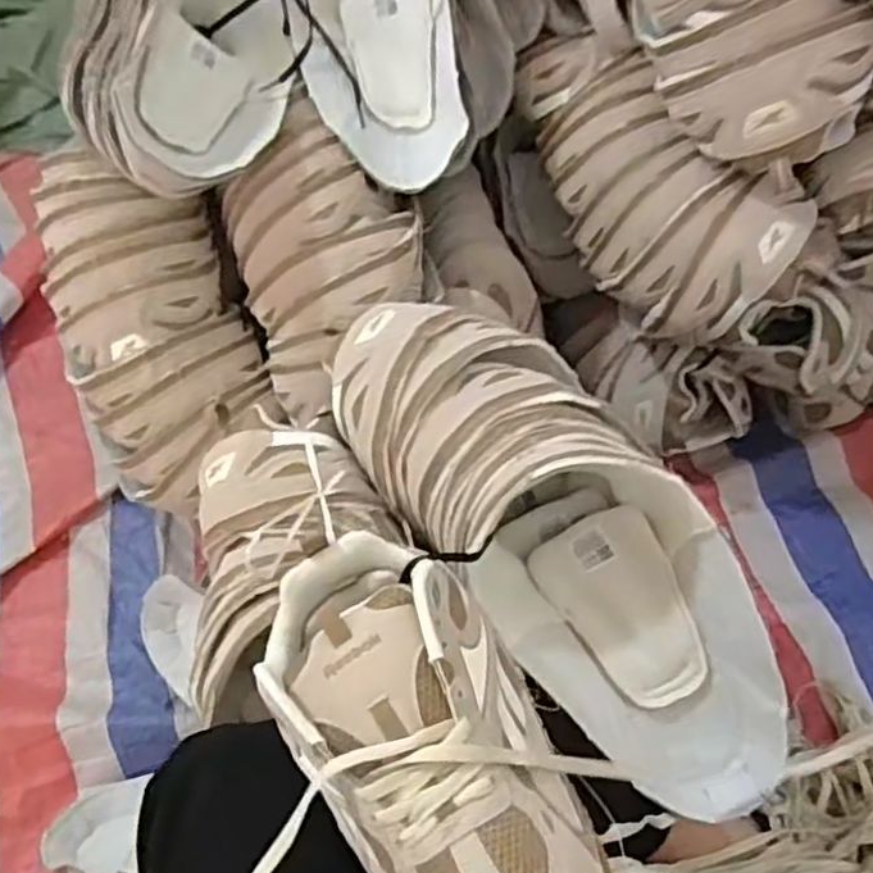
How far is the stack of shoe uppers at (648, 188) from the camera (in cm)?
75.1
